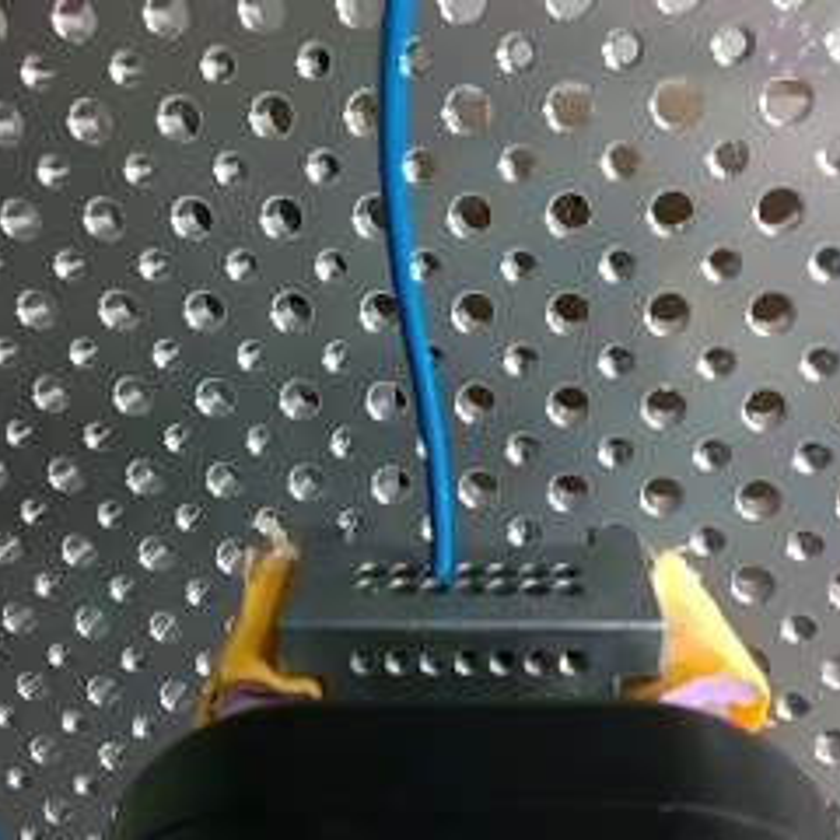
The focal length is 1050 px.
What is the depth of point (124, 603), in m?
0.263
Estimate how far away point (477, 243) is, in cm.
21.6
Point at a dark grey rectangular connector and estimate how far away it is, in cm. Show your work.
Position in the image: (544, 624)
Endpoints: (280, 619), (658, 611)
Size in the image = sqrt((658 - 280)^2 + (619 - 611)^2) = 378 px
True size: about 4.0 cm
Depth = focal length * true size / size in the image = 1050 * 4.0 / 378 = 11.1 cm
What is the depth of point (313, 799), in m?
0.074
